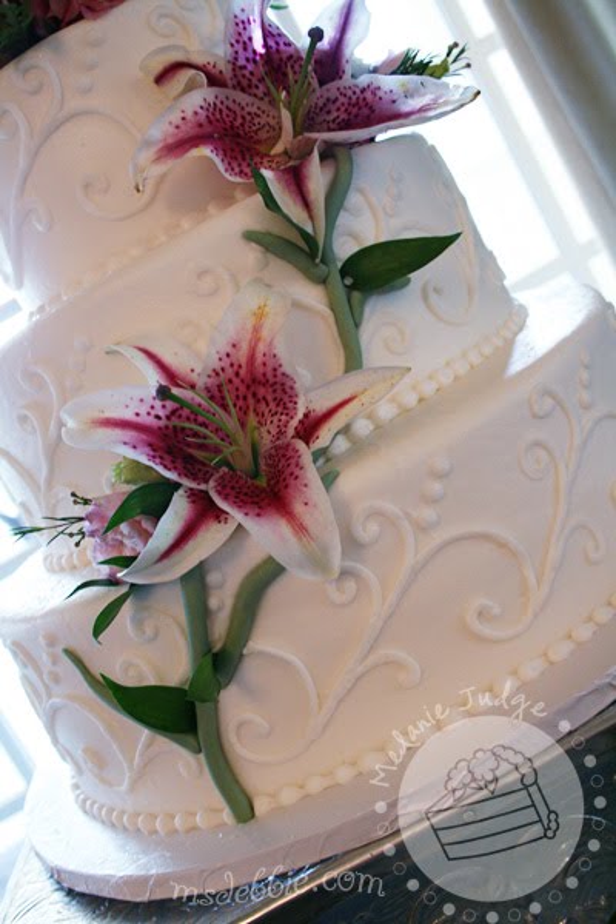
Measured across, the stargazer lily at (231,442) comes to fourteen centimetres.
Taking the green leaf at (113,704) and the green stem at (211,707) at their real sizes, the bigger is the green stem.
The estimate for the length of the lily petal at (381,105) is eight centimetres.
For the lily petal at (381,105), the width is three centimetres.
